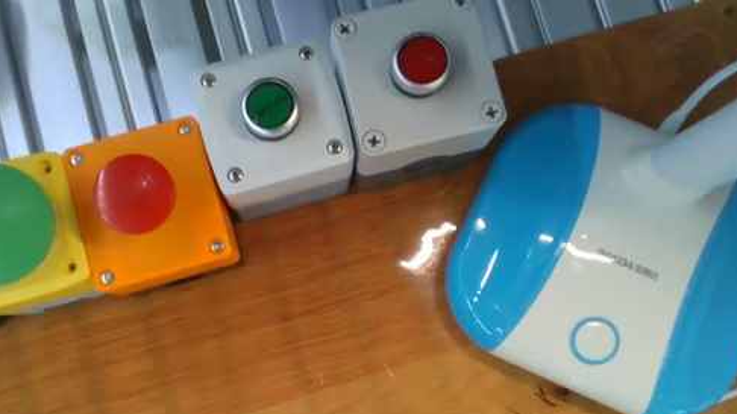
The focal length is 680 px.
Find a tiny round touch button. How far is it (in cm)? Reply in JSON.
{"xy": [595, 340], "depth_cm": 37.5}
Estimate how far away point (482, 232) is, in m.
0.39
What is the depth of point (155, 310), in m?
0.41
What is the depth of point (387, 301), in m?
0.41
